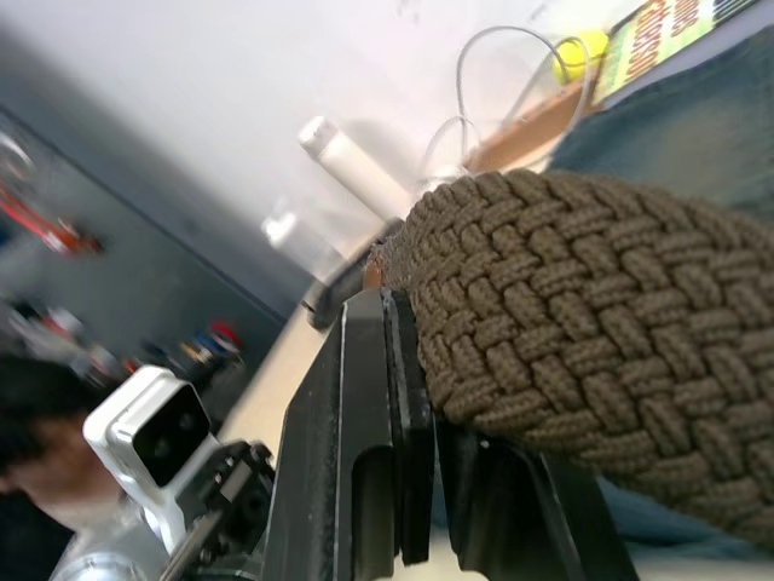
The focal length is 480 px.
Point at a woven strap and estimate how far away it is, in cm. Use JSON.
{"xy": [595, 311], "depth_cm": 5.5}
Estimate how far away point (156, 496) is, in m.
0.211
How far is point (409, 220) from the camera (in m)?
0.081
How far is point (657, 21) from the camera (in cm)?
45.9
